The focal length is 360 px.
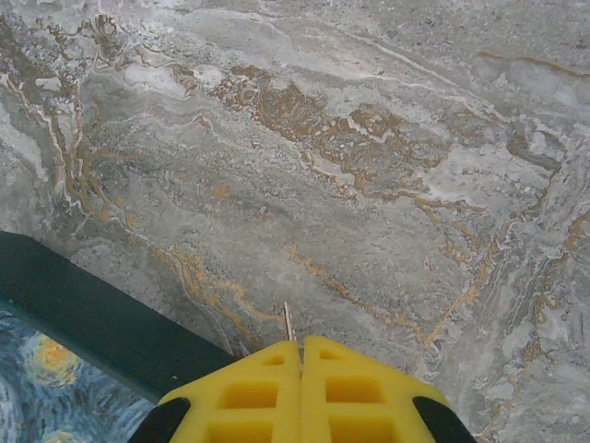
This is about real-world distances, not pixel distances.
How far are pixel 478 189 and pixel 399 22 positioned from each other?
9.7 cm

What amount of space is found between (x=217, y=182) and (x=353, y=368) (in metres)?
0.127

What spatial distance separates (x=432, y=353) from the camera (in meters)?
0.153

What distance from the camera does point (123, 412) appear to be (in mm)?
146

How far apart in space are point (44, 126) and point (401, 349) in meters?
0.217

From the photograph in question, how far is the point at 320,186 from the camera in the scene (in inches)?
6.82

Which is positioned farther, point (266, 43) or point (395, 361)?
point (266, 43)

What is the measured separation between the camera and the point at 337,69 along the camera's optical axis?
0.607 feet

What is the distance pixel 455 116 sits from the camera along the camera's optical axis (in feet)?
0.569

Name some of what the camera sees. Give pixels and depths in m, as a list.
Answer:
- key [288,323]: 0.160 m

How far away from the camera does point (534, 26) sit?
0.179 m

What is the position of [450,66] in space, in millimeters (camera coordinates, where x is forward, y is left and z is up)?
(179, -77, 77)

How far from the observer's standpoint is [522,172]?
0.165m

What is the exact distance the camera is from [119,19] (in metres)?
0.206

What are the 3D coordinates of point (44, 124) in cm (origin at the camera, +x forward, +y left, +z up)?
(19.7, 13.9, 5.3)

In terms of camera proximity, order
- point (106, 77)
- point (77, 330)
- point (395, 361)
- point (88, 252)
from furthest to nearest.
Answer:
point (106, 77), point (88, 252), point (395, 361), point (77, 330)

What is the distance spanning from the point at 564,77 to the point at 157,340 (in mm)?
221

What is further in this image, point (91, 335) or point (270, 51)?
point (270, 51)
